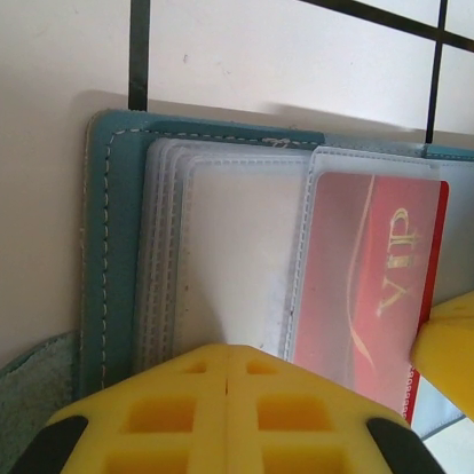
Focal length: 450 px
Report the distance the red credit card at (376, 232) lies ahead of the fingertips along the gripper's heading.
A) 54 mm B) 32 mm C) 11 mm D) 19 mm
B)

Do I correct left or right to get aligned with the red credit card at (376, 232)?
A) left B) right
B)

